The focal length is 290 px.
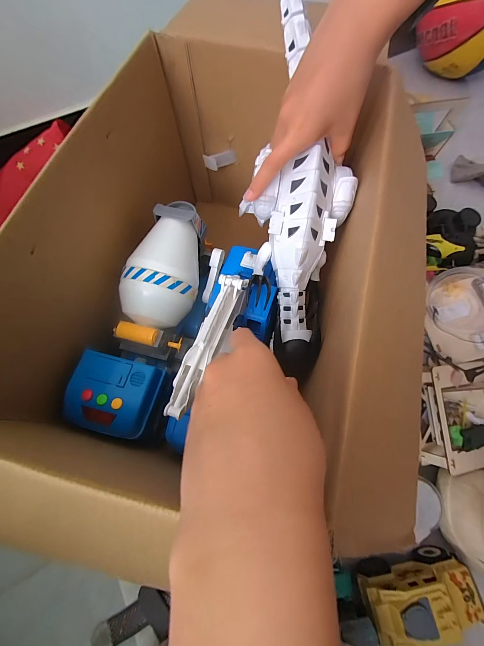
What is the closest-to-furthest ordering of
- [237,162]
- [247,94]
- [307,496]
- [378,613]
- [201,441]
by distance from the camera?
[307,496], [201,441], [378,613], [247,94], [237,162]

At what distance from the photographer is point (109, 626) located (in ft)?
1.06

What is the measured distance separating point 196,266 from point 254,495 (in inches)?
11.75

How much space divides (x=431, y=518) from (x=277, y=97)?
512 mm

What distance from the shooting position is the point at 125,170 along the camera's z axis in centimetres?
35.1

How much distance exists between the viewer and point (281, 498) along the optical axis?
0.278ft

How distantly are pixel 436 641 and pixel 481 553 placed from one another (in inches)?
3.88

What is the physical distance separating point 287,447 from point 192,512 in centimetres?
3.7

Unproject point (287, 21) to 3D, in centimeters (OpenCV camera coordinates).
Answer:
(4.3, -28.5, 26.5)

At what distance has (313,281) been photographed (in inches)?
14.20

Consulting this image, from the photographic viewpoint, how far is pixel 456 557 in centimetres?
31.1

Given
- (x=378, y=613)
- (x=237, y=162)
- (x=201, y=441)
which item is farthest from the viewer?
(x=237, y=162)

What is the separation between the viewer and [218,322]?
27.0 centimetres

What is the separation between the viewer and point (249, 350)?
0.502 ft

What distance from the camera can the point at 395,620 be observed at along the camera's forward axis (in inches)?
10.82

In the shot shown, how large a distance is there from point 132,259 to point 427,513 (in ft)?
1.43

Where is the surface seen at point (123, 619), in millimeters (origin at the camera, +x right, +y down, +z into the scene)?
(-132, 329, 327)

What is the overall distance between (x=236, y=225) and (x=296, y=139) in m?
0.28

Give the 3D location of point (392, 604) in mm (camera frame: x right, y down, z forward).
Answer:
(145, 272, 276)

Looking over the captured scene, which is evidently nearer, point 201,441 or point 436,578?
point 201,441

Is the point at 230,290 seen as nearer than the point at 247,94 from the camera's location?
Yes

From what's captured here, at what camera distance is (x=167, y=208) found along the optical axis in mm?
349

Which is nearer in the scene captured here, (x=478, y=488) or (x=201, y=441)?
(x=201, y=441)
